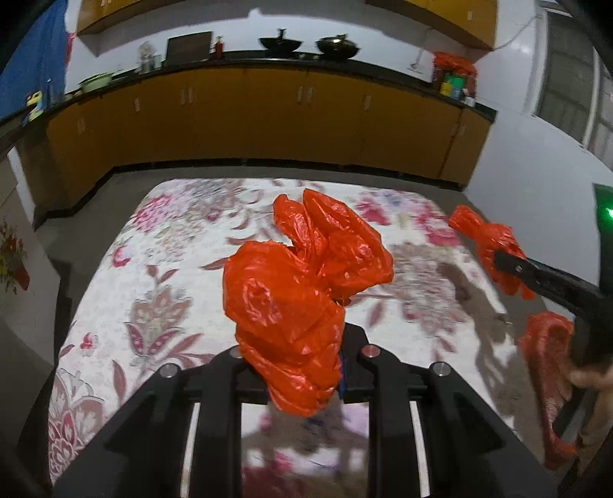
the crumpled orange plastic bag at (299, 306) distance from lens (inches): 2.7
direct distance pixel (263, 134)–the crumpled orange plastic bag at (299, 306) (inches): 61.3
pixel (263, 134) farther than the bench at (172, 268) by (inches): 45.5
